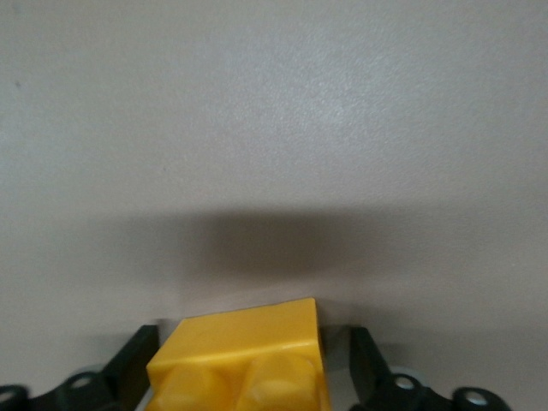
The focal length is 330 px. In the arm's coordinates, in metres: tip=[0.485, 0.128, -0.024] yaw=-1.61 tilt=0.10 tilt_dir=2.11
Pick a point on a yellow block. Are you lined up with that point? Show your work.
Yellow block: pixel (252, 359)
Where the gripper would land: (255, 334)
Error right in the picture ≈ 0.005 m
Error up in the picture ≈ 0.014 m (as if seen from straight overhead; perspective puts the point's pixel below the landing spot)
Picture right, in the arm's axes = (cos(yaw), sin(yaw)) = (cos(-1.61), sin(-1.61)) = (-0.039, -0.999)
Picture up, in the arm's axes = (-sin(yaw), cos(yaw)) = (0.999, -0.039)
Move = error right · picture right + error up · picture up = 0.005 · (-0.039, -0.999) + 0.014 · (0.999, -0.039) = (0.014, -0.006) m
New position = tip + move = (0.485, 0.128) + (0.014, -0.006) = (0.499, 0.122) m
Distance to move = √(0.014² + (-0.006)²) = 0.015 m
Lined up (within 0.02 m)? 0.015 < 0.02, so yes
